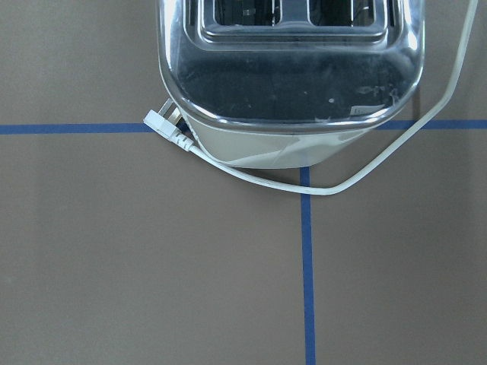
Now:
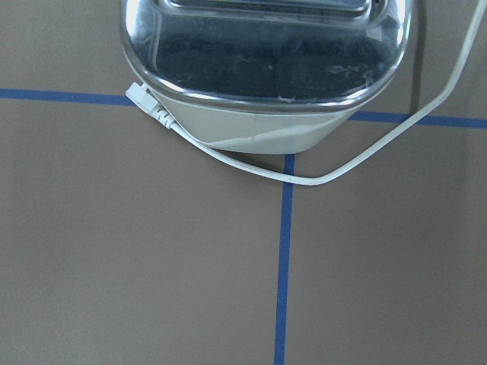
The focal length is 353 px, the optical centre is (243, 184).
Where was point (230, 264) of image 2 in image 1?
[257, 277]
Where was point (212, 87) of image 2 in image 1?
[254, 115]
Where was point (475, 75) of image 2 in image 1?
[469, 79]
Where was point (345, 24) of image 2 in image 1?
[367, 48]
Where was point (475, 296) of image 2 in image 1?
out of view
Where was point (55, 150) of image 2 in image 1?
[77, 180]
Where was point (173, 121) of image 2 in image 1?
[191, 144]
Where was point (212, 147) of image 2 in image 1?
[232, 166]
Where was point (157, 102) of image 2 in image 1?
[176, 127]
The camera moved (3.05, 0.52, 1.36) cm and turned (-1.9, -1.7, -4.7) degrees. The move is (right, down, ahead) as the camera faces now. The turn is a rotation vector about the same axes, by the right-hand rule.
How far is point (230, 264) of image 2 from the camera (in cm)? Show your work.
Match in image 1: (257, 277)
Lens distortion: small
Corrected for the turn = (257, 277) rotated by (1.9, 1.7, 4.7) degrees = (260, 266)
Shift in x = 260 - 230 = 30 px
Pixels from centre = 260 - 243 = 17 px
Depth = (focal length * move right - pixels from centre * move ahead) / shift = (353 * 3.05 - 17 * 1.36) / 30 = (1076.65 - 23.12) / 30 = 1053.53 / 30 = 35.1 cm
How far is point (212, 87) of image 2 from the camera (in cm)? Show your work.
Match in image 1: (254, 115)
Lens distortion: small
Corrected for the turn = (254, 115) rotated by (1.9, 1.7, 4.7) degrees = (271, 104)
Shift in x = 271 - 212 = 59 px
Pixels from centre = 271 - 243 = 28 px
Depth = (focal length * move right - pixels from centre * move ahead) / shift = (353 * 3.05 - 28 * 1.36) / 59 = (1076.65 - 38.08) / 59 = 1038.57 / 59 = 17.6 cm
